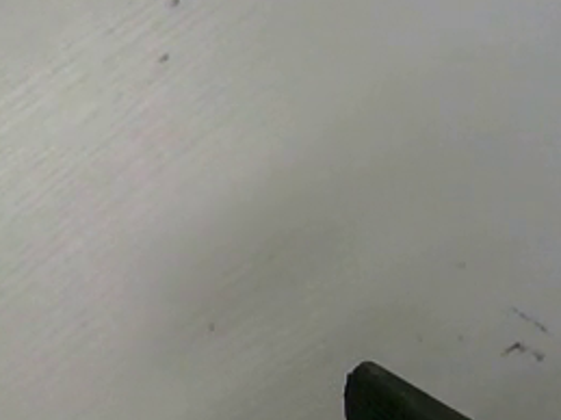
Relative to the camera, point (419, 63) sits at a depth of 13.2 inches.
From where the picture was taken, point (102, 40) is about 13.2 inches away.
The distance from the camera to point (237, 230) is 13.1 inches.
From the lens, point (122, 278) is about 13.1 inches away.
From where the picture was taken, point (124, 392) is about 13.0 inches away.
